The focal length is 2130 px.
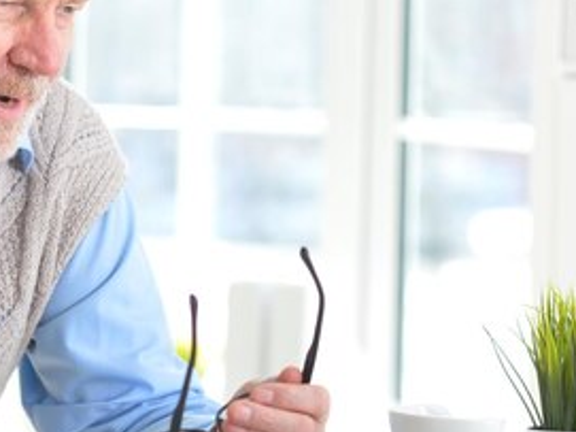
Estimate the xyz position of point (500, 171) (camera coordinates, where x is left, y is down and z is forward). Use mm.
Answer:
(-378, -79, 3823)

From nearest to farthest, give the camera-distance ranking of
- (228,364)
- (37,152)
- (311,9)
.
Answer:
(37,152)
(228,364)
(311,9)

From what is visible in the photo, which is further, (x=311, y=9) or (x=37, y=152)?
(x=311, y=9)

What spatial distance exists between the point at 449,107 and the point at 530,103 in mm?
153

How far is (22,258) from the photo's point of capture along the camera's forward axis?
6.86 ft

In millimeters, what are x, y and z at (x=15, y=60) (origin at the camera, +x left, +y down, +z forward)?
(257, -147, 2005)

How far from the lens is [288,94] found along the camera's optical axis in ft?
13.3

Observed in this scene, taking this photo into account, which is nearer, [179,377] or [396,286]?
[179,377]

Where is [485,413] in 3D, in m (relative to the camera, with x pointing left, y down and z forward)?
(-0.17, 0.18, 1.90)

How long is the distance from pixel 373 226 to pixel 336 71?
289mm

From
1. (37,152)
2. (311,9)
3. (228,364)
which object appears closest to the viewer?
(37,152)

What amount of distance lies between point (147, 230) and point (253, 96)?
1.19ft

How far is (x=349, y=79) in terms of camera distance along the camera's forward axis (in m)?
3.87

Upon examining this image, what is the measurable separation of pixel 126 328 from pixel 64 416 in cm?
11

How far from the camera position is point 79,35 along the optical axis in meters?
4.31

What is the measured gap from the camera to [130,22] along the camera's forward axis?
13.9 feet

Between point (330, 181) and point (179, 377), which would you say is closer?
point (179, 377)

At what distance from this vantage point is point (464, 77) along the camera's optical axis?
12.6 feet

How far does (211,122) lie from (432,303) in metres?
0.57

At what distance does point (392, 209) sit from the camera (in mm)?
3858

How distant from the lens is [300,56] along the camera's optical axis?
13.3ft

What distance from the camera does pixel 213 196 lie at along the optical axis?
4116 mm

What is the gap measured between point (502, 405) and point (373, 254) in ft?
1.18
